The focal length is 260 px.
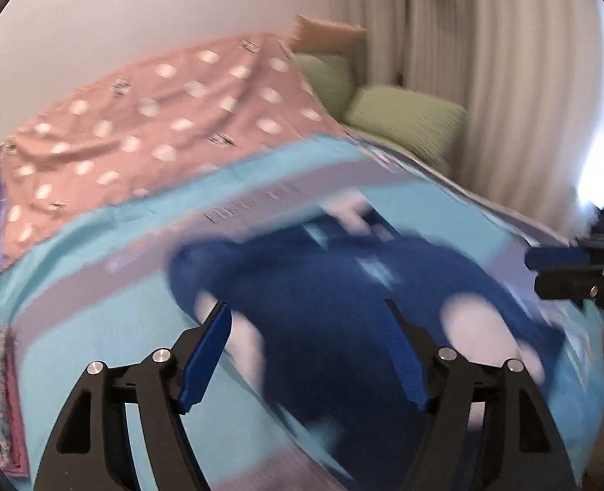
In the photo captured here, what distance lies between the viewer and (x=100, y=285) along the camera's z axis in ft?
0.91

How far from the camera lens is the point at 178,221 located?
389 millimetres

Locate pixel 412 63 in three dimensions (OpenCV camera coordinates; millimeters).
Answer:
(534, -876, 911)

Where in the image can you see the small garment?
(330,300)

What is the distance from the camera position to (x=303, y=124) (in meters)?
0.89

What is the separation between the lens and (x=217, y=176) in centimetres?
64.2

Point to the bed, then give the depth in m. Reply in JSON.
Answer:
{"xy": [103, 342], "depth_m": 0.208}

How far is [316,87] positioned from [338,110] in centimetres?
16.5

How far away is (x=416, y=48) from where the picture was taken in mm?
838

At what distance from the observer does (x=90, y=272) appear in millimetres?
305

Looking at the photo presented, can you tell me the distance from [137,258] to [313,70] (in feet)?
3.76

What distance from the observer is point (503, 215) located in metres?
0.49

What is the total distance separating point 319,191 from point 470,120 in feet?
3.14

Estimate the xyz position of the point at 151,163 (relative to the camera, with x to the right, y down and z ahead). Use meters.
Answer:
(-0.439, -0.233, 0.617)

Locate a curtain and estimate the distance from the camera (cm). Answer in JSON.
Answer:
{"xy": [496, 93], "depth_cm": 68.3}

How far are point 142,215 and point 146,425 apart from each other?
2.042ft

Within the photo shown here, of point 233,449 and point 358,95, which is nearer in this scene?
point 233,449

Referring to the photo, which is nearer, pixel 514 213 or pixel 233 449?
pixel 233 449

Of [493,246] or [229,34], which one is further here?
[229,34]

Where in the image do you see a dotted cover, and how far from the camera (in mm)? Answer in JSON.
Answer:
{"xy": [152, 126], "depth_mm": 729}

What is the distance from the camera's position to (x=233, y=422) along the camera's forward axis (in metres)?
0.16
